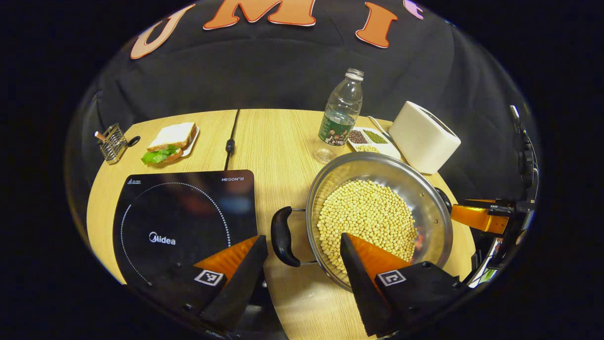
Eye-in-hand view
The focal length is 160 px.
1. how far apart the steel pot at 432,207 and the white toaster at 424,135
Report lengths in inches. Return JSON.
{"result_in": 9.6}
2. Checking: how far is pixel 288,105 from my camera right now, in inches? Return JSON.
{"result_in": 20.7}
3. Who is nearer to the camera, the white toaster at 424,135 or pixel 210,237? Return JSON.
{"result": "pixel 210,237"}
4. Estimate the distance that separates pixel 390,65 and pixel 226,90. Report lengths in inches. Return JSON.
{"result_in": 23.3}
